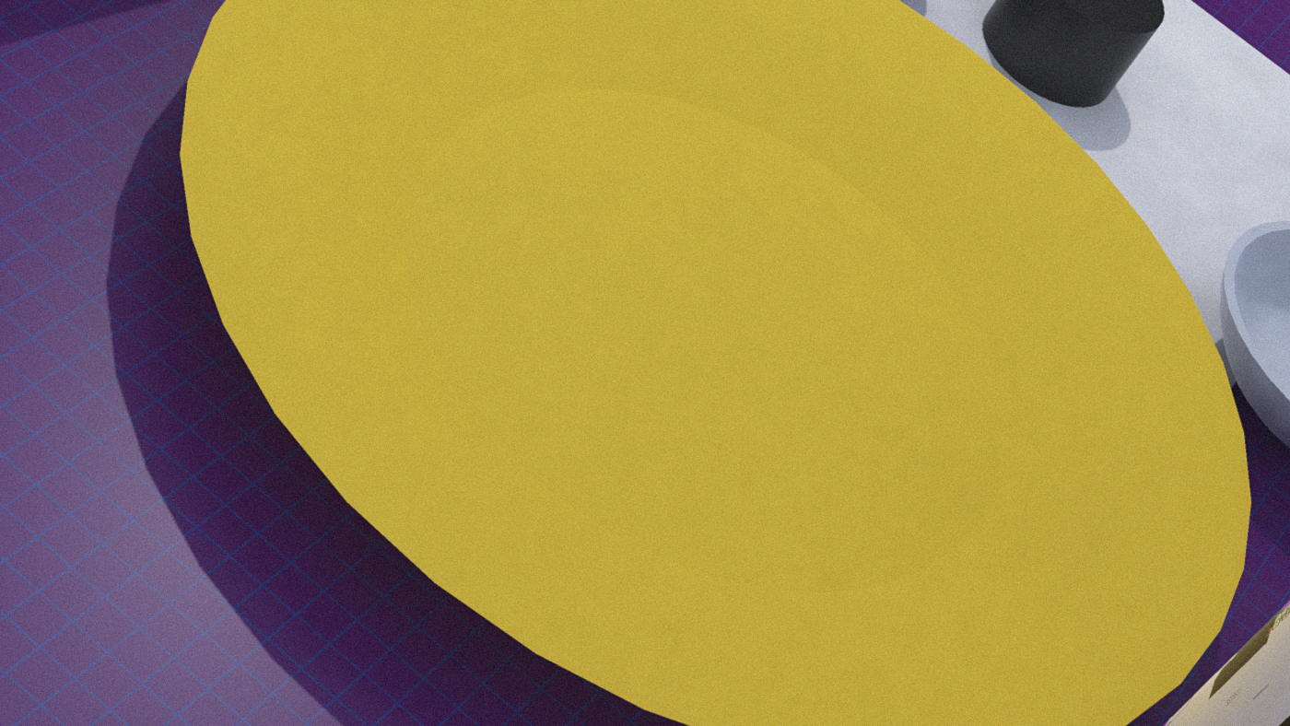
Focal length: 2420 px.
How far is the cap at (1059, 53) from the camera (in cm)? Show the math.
Physical size: about 4.0 cm
Endpoints: (991, 53), (1138, 53)
Size in pixels = 1138 - 991 = 147 px
Distance = focal length * physical size / size in pixels = 2420 * 4.0 / 147 = 65.9 cm
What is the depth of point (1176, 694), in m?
0.538
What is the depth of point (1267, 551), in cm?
58.5
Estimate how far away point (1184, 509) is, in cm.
55.2
